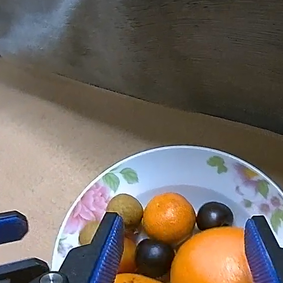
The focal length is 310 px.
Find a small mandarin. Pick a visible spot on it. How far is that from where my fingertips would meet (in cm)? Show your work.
Where the fingertips would meet: pixel (185, 229), depth: about 12.9 cm
Small mandarin: pixel (168, 219), depth: about 20.1 cm
Ahead = object depth - fingertip depth = 20.1 - 12.9 = 7.2 cm
Right of the fingertips: about -1.1 cm
Down from the fingertips: about 1.3 cm
Straight-line distance = sqrt(ahead^2 + right^2 + down^2) = sqrt(7.2^2 + (-1.1)^2 + 1.3^2) = 7.4 cm
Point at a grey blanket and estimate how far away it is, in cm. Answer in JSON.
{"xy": [280, 2], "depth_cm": 12.3}
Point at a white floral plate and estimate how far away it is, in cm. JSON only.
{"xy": [220, 172], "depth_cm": 21.6}
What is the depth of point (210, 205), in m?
0.21
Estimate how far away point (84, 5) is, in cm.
17.3
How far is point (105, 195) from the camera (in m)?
0.23
